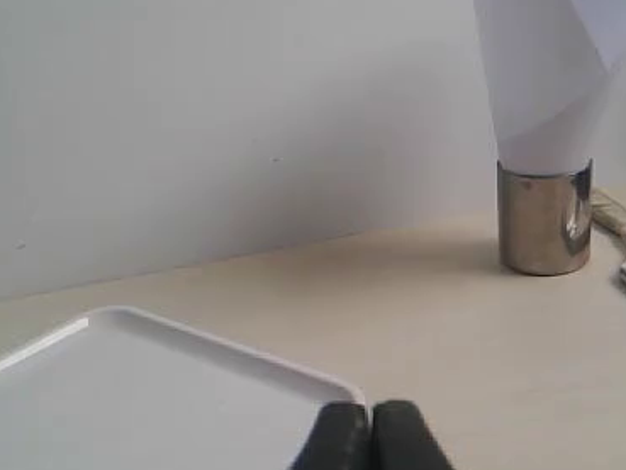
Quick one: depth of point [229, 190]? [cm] around 68.6cm
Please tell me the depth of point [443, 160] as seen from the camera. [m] around 0.705m
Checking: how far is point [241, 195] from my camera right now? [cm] around 69.0cm
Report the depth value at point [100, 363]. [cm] around 57.8cm
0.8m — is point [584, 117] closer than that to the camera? yes
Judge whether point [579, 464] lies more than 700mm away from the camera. no
